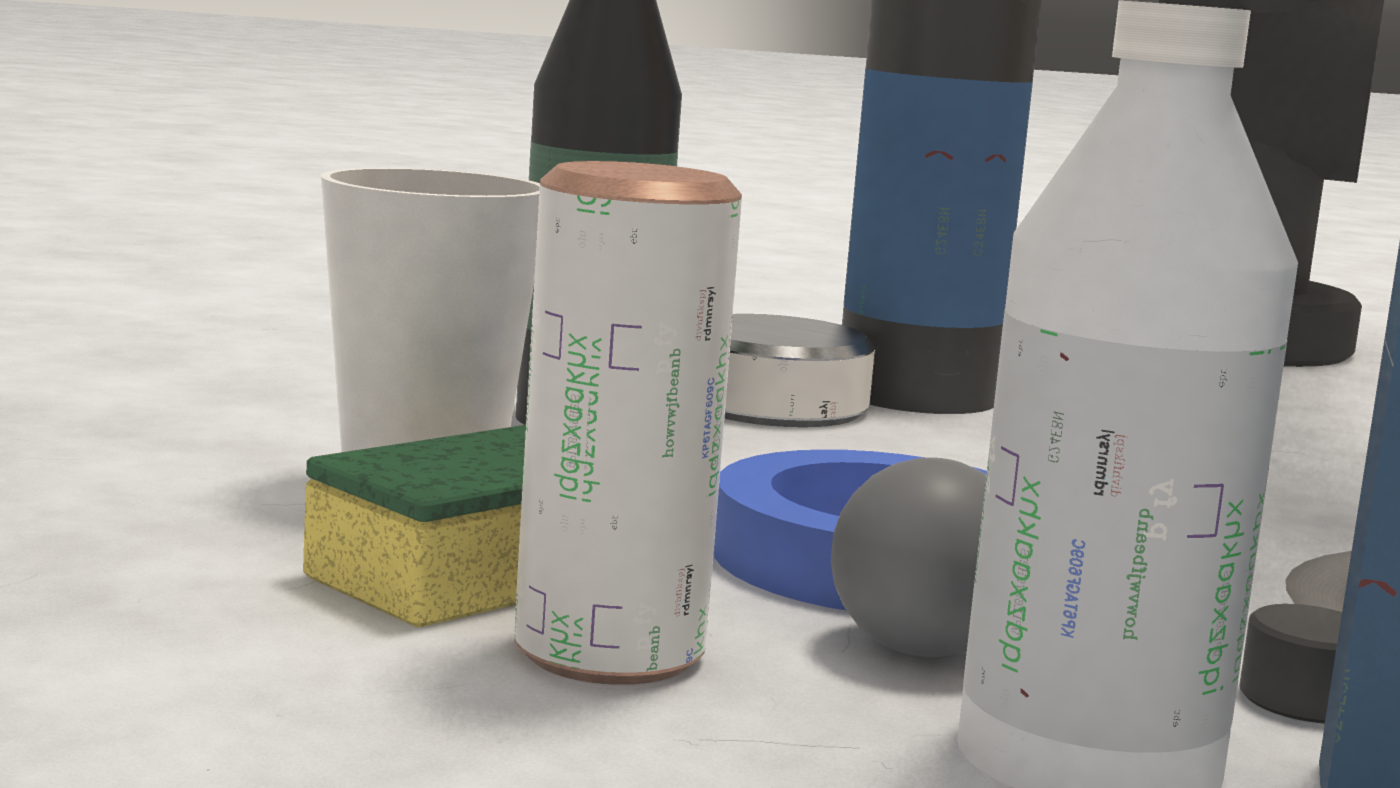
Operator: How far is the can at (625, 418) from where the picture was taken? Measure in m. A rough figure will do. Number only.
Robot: 0.49
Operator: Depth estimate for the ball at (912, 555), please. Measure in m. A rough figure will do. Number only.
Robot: 0.52
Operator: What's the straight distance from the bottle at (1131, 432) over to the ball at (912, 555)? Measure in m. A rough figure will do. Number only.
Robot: 0.10
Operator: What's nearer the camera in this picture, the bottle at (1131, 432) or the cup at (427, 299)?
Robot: bottle
